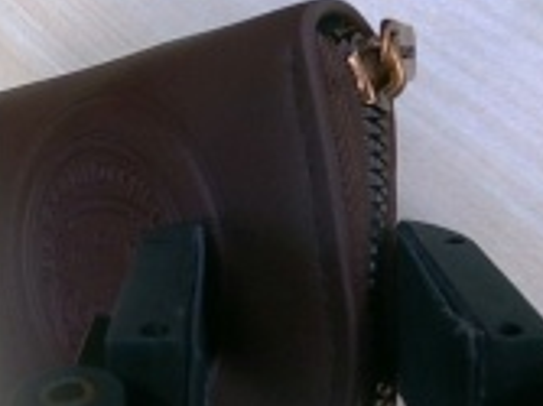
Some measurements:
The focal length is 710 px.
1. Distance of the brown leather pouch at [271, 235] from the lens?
Estimated at 10cm.
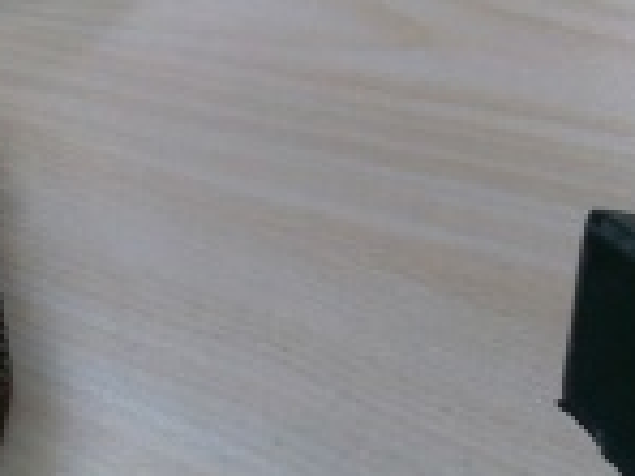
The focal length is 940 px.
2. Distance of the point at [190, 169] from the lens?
Estimated at 18cm.
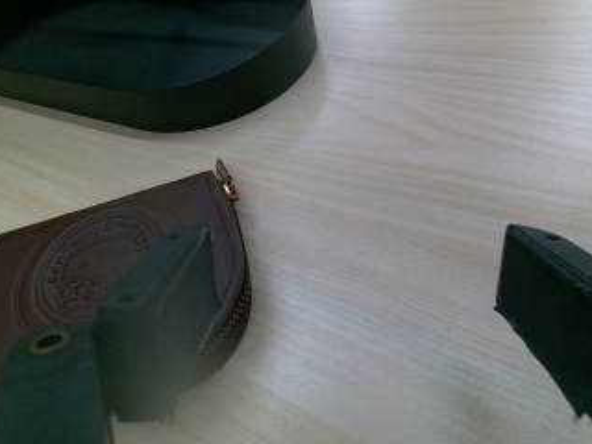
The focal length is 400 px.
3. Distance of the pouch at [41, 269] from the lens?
Estimated at 16cm.
